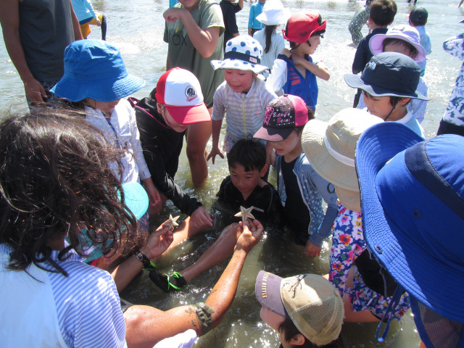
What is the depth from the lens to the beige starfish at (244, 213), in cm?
251.2
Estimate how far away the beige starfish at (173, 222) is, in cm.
253.9
